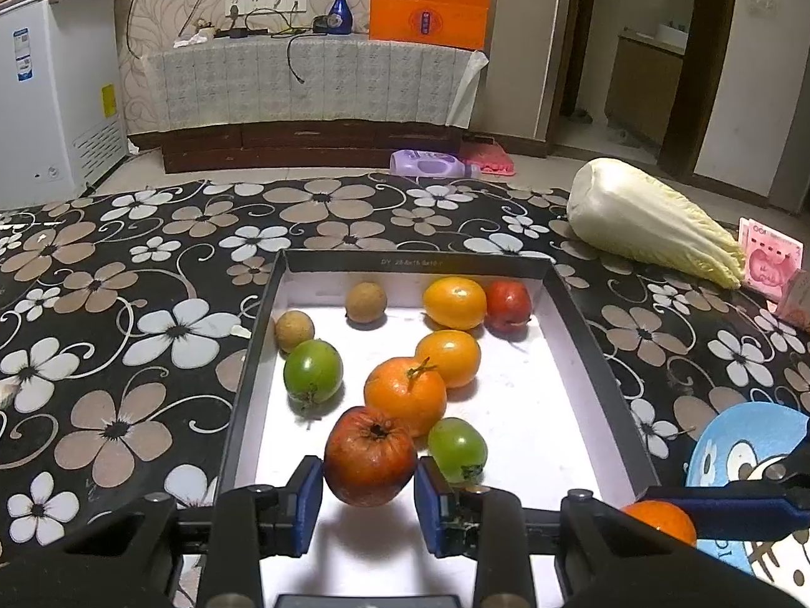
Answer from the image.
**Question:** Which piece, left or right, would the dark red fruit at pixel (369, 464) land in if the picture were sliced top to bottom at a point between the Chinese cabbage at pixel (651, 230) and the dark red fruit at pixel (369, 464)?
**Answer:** left

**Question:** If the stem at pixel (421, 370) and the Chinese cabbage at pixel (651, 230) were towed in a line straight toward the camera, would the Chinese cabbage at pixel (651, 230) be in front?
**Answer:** no

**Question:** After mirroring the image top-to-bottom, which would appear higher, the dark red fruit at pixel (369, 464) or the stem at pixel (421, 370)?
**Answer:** the dark red fruit

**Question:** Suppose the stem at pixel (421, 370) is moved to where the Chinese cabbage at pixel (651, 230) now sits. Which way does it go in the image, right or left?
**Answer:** right

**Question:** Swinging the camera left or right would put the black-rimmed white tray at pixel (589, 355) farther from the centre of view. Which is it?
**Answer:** left

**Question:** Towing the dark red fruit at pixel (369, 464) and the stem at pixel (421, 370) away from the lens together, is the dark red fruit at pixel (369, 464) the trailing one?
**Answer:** yes

